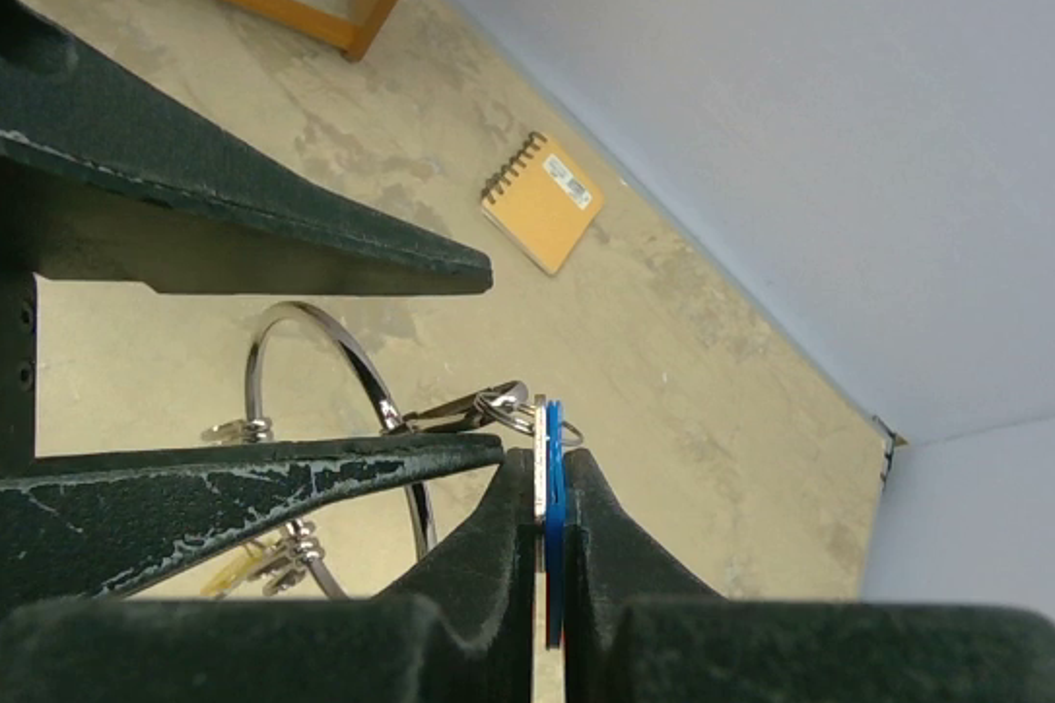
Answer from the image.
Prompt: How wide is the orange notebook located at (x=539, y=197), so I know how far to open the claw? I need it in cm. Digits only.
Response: 8.3

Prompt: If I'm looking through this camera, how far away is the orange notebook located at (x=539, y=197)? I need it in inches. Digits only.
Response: 24.2

